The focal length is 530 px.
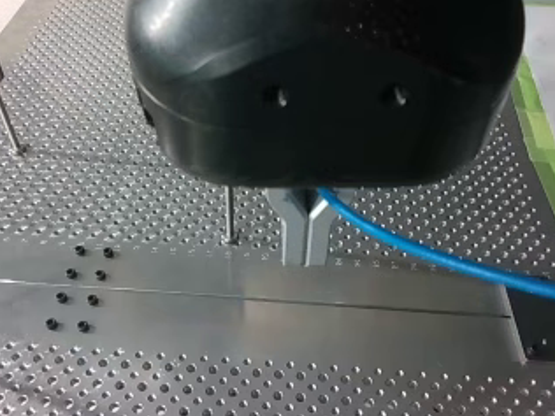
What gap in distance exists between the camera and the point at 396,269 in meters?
0.571

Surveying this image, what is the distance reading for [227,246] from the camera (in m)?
0.581

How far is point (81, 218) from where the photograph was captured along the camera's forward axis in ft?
1.967

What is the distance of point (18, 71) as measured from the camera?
791 mm

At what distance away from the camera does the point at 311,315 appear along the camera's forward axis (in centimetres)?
52.7

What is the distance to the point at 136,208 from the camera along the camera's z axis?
61.4 cm

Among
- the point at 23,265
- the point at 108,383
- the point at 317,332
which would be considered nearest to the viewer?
the point at 108,383

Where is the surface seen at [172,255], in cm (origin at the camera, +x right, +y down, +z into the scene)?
(-11.2, 5.1, 57.0)

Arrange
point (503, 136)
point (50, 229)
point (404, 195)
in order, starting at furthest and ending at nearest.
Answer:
point (503, 136) > point (404, 195) > point (50, 229)

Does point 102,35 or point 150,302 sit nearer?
point 150,302

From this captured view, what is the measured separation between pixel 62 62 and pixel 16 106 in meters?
0.116

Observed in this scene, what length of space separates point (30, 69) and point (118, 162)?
261mm

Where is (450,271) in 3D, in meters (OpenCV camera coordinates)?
(0.184, 0.067, 0.571)

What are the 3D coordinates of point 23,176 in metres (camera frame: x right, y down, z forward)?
(-0.307, -0.038, 0.643)

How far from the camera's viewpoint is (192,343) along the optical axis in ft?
1.638

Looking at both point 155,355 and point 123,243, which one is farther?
point 123,243

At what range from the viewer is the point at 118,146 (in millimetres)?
687

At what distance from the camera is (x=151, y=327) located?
50.8cm

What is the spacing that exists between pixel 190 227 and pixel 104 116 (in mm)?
239

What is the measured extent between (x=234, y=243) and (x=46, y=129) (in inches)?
12.56

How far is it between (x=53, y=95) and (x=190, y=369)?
47.2cm

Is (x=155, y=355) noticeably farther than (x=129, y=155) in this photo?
No

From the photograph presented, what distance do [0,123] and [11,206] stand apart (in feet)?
0.529
